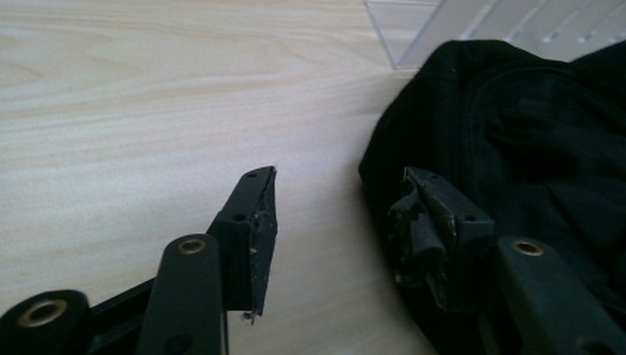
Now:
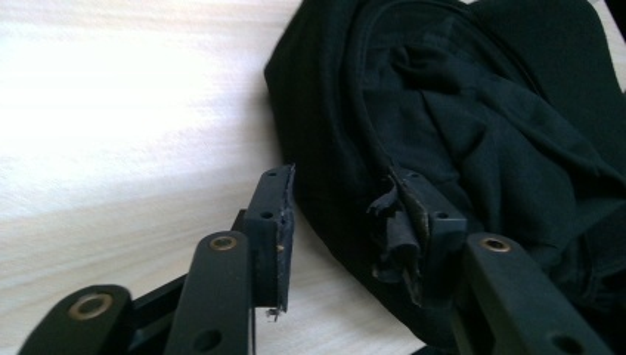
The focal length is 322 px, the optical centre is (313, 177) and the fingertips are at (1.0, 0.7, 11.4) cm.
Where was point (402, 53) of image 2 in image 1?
[498, 125]
